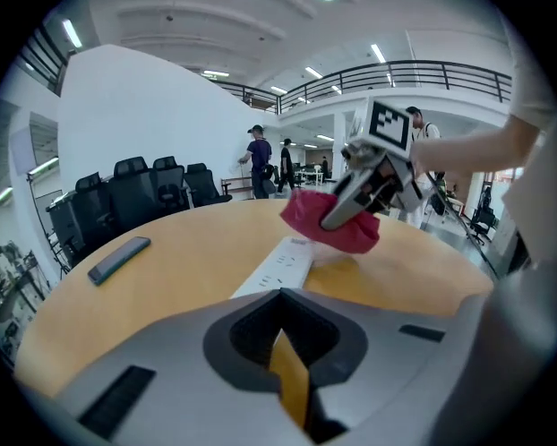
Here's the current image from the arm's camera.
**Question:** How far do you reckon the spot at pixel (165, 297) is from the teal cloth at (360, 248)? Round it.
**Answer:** I'd need a view that shows the teal cloth, and this one doesn't.

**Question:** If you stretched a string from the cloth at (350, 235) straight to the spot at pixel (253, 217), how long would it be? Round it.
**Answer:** The 3D distance between the cloth at (350, 235) and the spot at pixel (253, 217) comes to 30 centimeters.

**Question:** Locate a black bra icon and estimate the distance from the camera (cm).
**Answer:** I can't see the black bra icon here.

